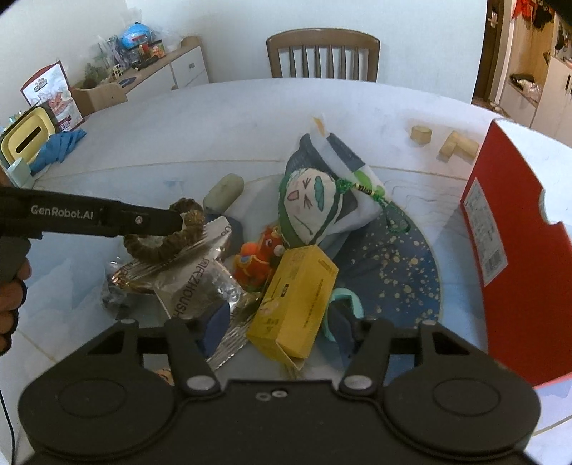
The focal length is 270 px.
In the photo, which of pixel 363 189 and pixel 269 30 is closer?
pixel 363 189

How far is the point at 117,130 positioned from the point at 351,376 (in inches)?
23.83

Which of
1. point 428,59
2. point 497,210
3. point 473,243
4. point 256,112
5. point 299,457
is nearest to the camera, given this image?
point 299,457

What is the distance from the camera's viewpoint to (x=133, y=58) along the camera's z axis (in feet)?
2.442

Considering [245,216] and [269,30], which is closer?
[245,216]

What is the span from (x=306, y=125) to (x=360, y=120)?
0.081 m

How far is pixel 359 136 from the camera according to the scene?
1.062ft

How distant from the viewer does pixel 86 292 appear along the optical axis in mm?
224

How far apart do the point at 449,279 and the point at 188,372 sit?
0.215 meters

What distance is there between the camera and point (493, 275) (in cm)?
16.6

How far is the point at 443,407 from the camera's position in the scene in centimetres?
4.2

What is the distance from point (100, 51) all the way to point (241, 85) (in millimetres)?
755

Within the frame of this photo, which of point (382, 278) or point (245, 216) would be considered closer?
point (382, 278)

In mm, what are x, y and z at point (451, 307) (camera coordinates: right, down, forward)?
(138, 50, 180)

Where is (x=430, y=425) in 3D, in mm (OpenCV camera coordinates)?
(30, 36, 38)

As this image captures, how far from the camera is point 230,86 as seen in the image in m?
0.481

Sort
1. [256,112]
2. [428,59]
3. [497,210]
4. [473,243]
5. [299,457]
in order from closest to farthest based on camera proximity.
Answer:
[299,457]
[497,210]
[473,243]
[256,112]
[428,59]

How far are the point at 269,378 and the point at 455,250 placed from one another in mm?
196

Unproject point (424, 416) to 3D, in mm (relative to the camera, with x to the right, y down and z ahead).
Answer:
(30, 35, 41)

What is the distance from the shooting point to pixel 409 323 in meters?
0.178

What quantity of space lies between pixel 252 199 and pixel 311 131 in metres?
0.091

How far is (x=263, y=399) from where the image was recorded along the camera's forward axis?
5.2 centimetres

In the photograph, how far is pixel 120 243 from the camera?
25.7 cm
